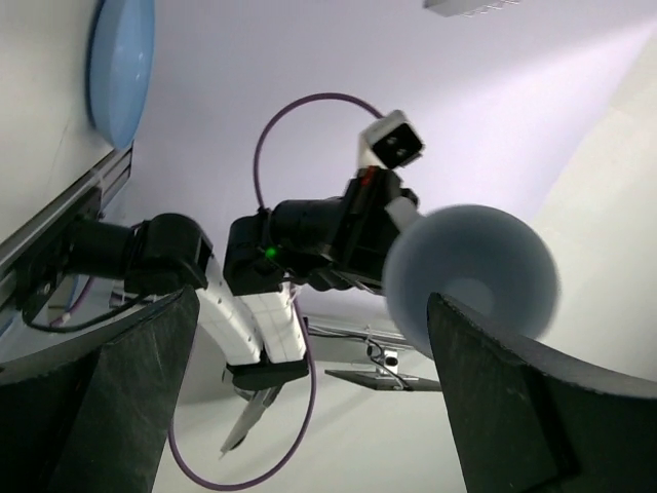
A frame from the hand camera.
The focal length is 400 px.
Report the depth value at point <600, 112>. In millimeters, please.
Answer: 798 mm
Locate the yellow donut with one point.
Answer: Not in this picture
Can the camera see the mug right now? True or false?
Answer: True
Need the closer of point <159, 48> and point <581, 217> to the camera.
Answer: Point <159, 48>
